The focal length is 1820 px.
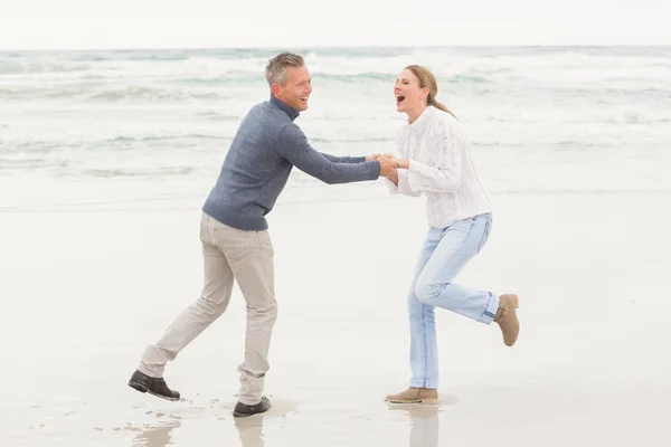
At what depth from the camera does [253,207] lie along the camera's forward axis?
8.18 meters

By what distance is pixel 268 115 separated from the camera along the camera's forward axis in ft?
26.7

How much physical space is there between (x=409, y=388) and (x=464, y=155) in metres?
1.14

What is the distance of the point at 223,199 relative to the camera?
820cm

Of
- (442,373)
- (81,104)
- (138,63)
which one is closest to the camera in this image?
(442,373)

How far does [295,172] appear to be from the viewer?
896 inches

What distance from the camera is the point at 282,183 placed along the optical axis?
27.5 feet

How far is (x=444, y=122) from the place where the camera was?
843 centimetres

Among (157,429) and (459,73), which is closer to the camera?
(157,429)

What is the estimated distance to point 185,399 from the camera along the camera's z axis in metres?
8.71

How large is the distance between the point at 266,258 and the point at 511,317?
52.6 inches

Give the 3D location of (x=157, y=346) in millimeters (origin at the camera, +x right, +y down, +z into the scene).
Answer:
(-841, 582, 8557)

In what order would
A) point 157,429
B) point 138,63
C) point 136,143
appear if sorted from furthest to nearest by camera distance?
1. point 138,63
2. point 136,143
3. point 157,429

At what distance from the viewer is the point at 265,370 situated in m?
8.39

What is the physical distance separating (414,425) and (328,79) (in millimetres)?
36172

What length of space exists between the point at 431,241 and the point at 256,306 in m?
0.97

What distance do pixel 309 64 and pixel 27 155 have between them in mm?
20839

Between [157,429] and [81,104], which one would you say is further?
[81,104]

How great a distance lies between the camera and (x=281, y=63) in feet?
26.7

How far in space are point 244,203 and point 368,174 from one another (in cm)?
61

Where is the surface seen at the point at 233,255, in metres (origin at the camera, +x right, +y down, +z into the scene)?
(-0.46, 0.14, 8.24)

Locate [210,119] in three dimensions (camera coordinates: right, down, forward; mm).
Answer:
(-2474, -2074, 36026)

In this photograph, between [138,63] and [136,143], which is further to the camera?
[138,63]
